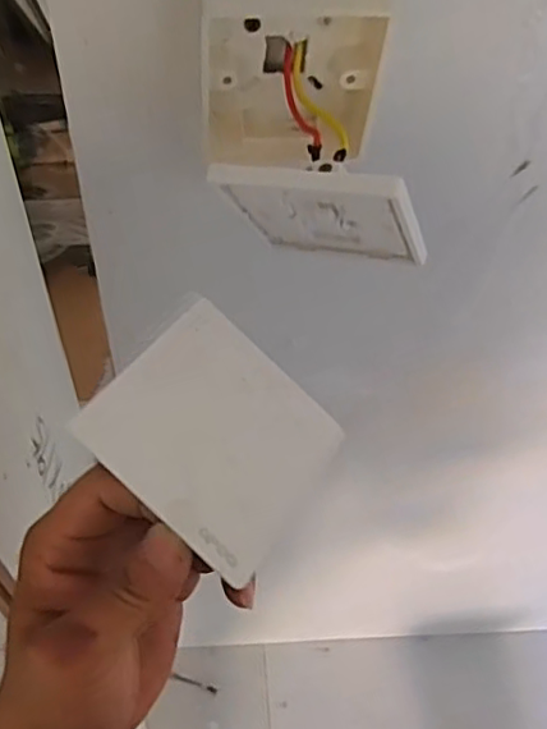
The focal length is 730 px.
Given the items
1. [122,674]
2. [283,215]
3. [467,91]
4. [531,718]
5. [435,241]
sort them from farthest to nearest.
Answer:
[531,718]
[435,241]
[467,91]
[283,215]
[122,674]

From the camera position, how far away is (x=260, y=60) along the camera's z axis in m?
0.377

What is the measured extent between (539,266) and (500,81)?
1.002 metres

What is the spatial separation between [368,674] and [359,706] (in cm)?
6.3

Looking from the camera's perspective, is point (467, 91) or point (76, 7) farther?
point (467, 91)

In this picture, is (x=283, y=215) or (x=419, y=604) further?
(x=419, y=604)

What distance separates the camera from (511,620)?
58.57 inches

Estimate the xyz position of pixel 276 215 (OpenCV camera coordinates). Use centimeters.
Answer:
(0.1, -7.2, 35.7)

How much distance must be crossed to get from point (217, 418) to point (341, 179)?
0.113m

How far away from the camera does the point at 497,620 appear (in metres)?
1.493

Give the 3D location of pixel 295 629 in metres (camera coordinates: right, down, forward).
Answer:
(0.044, 0.536, 1.460)

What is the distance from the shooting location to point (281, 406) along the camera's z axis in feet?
0.989

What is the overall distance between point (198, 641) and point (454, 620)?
51.6 cm

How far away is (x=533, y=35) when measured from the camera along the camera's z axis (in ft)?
1.262

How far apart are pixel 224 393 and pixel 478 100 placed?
0.778ft

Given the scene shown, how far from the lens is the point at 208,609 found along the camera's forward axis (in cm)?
142.7

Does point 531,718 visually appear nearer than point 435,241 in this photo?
No

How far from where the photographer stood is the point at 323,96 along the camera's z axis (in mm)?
396

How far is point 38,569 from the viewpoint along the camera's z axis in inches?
10.85

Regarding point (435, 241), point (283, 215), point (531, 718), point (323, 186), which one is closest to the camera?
point (323, 186)

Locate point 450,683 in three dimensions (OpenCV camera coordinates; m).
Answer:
(0.350, 0.635, 1.454)

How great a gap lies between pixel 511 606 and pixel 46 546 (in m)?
1.409

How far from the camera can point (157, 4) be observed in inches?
13.77
